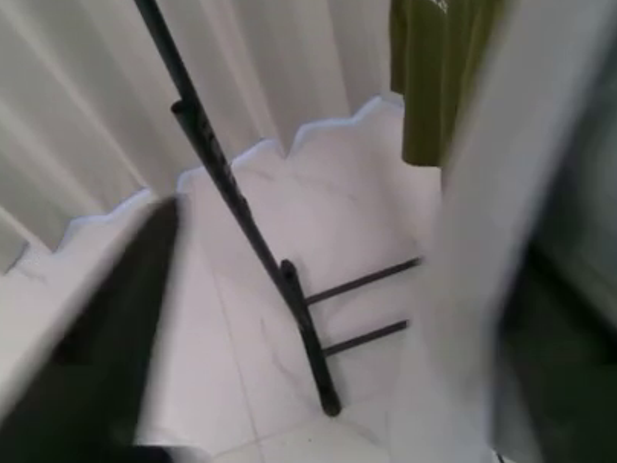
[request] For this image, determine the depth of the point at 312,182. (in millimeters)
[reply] 1450mm
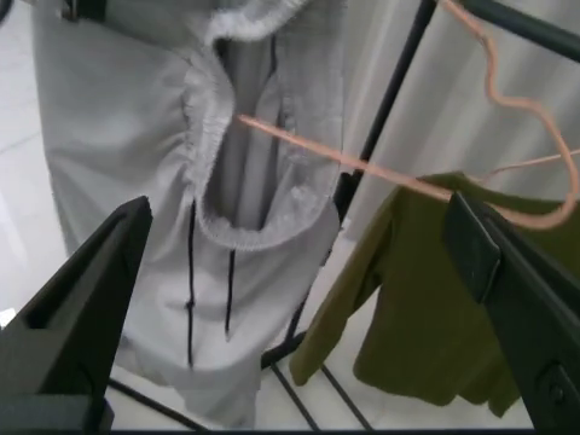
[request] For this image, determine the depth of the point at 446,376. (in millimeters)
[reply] 800mm
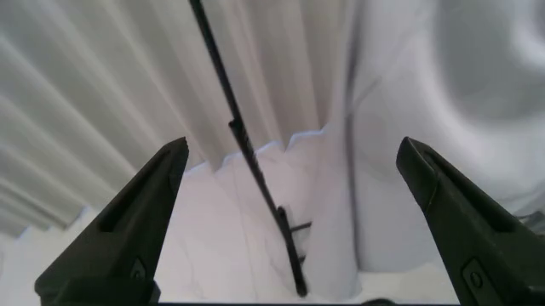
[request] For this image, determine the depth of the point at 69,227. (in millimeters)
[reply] 1519mm
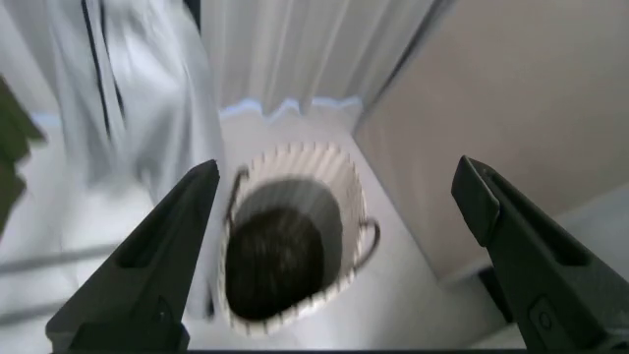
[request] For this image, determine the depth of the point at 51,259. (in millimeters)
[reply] 933mm
